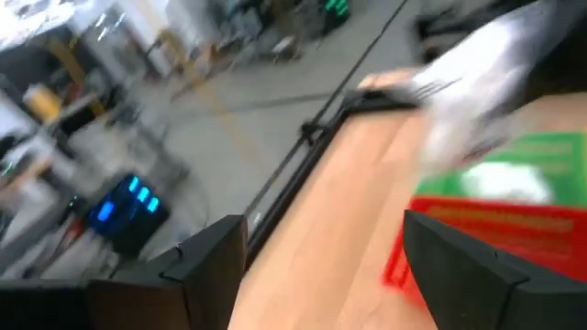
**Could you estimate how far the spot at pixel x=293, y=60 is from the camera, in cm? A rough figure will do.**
414 cm

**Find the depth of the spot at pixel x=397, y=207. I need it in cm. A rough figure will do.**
40 cm

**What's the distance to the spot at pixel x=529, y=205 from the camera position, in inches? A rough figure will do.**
10 in

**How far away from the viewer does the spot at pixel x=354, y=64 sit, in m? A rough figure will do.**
3.14 m

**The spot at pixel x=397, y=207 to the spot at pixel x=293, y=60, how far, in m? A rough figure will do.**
4.05 m

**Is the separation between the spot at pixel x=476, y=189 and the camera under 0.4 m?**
yes

